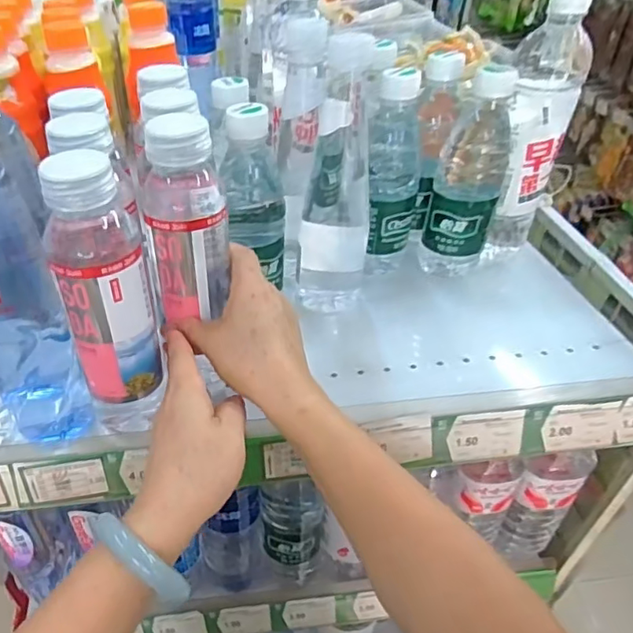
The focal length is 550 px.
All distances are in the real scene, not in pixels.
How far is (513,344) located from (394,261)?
0.506ft

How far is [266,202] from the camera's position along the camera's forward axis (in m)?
0.481

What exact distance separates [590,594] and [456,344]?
5.401 feet

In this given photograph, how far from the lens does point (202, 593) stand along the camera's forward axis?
21.95 inches

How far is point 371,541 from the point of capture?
13.07 inches

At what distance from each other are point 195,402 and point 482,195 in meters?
0.370

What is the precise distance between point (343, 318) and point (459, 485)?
0.657ft

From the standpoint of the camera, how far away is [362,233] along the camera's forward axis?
1.724 ft

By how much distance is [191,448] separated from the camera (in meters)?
0.292

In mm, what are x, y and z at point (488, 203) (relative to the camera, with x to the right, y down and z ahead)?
(151, -96, 564)

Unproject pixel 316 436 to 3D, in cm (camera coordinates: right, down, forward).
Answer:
(-0.1, 7.5, 33.5)

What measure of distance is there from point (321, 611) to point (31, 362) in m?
0.424

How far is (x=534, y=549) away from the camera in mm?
663

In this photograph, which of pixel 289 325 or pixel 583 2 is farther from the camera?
pixel 583 2

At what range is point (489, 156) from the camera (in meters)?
0.554

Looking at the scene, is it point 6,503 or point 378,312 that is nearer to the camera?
point 6,503

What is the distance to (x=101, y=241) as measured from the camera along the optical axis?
32.1 cm

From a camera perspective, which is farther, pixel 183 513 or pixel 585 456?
pixel 585 456

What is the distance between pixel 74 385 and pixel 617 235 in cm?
234.1

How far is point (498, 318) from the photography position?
0.549m

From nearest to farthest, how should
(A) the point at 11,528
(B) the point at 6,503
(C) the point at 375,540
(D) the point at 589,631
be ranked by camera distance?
(C) the point at 375,540
(B) the point at 6,503
(A) the point at 11,528
(D) the point at 589,631

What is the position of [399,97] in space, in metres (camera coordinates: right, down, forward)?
(0.064, -0.177, 0.523)

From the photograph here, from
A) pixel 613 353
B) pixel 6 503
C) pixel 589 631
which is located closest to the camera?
pixel 6 503
